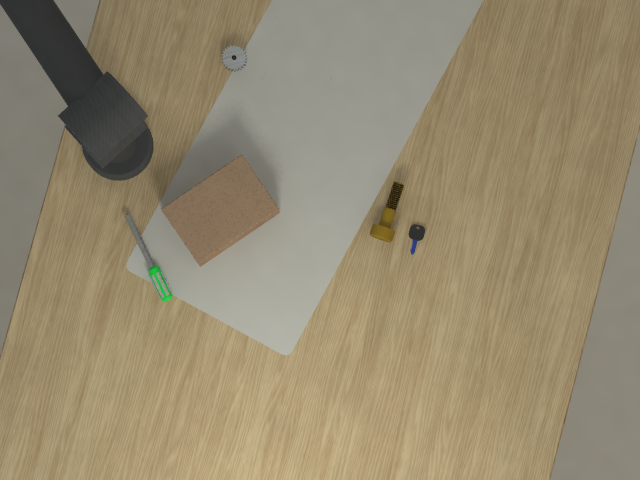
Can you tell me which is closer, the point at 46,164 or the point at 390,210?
the point at 390,210

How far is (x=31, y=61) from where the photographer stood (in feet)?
11.945

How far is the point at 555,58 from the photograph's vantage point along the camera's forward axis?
2848 millimetres

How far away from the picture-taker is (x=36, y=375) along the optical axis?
2809 millimetres

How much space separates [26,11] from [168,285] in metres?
0.484

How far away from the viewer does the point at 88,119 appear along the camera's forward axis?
2420mm

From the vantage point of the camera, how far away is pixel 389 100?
284.2cm

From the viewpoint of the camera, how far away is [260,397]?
2808 millimetres

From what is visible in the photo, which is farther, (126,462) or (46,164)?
(46,164)

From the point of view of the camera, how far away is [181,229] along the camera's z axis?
2.773 meters

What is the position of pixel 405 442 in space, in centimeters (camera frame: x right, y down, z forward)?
(10.9, 25.7, 280.3)

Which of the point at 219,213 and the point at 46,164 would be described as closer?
the point at 219,213

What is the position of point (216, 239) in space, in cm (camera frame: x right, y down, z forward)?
(-13.0, -0.1, 277.2)

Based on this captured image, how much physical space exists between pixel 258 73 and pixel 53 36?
44.6cm

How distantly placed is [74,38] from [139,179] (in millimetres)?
398

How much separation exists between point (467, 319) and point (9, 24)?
117.9 centimetres

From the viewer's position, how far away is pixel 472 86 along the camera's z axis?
284.5 centimetres

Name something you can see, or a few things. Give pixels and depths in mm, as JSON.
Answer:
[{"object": "gear", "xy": [230, 55], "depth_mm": 2833}, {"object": "bolt", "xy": [388, 215], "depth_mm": 2806}]
